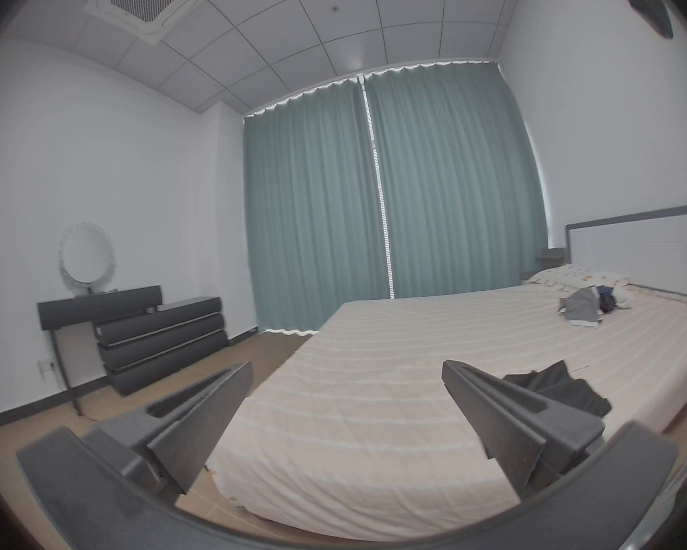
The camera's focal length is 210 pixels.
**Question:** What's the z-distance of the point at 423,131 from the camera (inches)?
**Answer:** Somewhere near 67.4 in.

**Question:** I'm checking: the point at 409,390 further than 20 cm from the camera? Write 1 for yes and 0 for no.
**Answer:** 1

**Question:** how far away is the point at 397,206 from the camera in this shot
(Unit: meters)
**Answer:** 1.890 m, roughly.

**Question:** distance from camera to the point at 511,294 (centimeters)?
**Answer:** The depth is 118.4 cm.

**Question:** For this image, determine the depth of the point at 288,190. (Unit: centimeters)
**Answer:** The point at 288,190 sits about 217.2 cm away.

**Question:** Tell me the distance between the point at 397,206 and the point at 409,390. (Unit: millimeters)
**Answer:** Close to 1733 mm.

